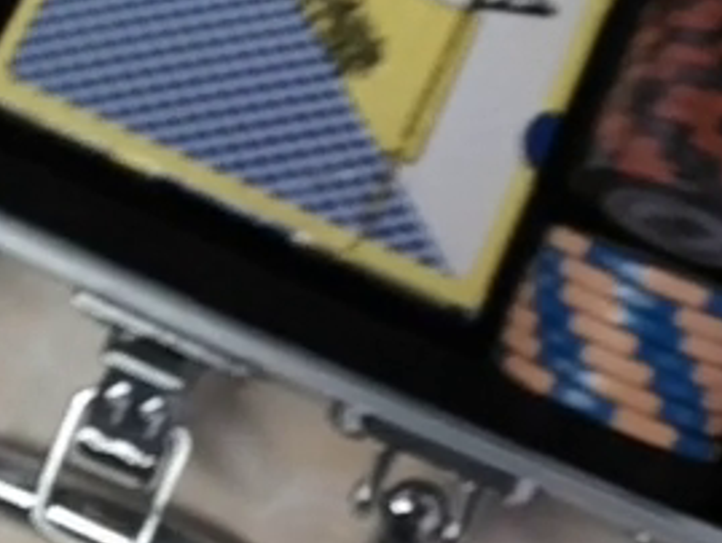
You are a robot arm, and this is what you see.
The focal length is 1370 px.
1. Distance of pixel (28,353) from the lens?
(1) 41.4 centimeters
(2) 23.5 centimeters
(2)
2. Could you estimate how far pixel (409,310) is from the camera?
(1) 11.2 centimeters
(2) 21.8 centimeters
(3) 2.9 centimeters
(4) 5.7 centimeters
(2)
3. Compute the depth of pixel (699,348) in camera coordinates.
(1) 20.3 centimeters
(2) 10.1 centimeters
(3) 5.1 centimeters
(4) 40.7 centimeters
(1)
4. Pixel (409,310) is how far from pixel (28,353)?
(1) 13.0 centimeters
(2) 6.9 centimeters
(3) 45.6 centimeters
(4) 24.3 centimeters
(2)
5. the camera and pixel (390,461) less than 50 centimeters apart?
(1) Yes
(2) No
(1)
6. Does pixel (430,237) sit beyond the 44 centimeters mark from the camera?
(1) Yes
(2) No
(2)
